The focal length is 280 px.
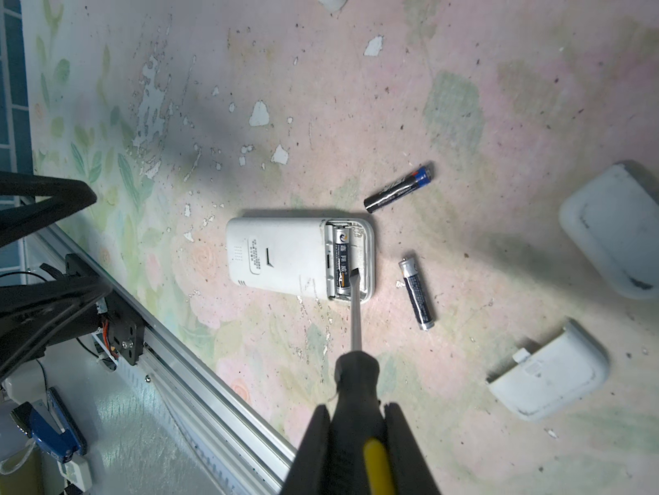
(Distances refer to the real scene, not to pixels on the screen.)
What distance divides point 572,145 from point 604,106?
18 mm

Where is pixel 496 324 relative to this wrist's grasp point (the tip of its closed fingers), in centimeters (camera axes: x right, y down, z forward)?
(8.9, -1.3, 6.0)

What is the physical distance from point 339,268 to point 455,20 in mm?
146

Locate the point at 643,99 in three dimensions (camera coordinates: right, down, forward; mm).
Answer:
(135, -60, 110)

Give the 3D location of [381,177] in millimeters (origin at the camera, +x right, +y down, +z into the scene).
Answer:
(35, -41, 180)

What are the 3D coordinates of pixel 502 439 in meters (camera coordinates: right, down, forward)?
(0.105, 0.110, 0.156)

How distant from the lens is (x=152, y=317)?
36.8 centimetres

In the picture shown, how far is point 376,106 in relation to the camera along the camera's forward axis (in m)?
0.176

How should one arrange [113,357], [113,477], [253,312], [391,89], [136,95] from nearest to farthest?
[391,89], [253,312], [136,95], [113,357], [113,477]

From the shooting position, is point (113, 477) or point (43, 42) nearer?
point (43, 42)

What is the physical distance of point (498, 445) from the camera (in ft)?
0.516

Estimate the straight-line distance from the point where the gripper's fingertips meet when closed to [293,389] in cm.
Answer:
17.3

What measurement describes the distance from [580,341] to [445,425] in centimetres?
9.6

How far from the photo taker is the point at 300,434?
25.0cm

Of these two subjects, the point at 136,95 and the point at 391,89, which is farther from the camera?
the point at 136,95

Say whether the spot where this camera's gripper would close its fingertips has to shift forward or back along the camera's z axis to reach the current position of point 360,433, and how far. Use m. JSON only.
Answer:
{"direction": "back", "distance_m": 0.017}

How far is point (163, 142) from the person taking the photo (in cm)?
30.3

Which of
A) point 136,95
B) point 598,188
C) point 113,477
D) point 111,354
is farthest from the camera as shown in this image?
point 113,477

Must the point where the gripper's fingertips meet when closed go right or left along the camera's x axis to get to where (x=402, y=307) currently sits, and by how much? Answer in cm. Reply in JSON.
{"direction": "right", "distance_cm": 4.2}

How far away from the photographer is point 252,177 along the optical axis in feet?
0.794

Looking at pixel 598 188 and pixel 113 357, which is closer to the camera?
pixel 598 188

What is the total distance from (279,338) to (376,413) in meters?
0.177

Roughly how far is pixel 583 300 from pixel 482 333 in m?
0.052

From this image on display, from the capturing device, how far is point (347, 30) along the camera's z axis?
181mm

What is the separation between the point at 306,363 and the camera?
0.771ft

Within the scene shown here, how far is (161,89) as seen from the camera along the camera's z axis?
11.56 inches

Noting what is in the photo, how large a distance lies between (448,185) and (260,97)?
15.8 cm
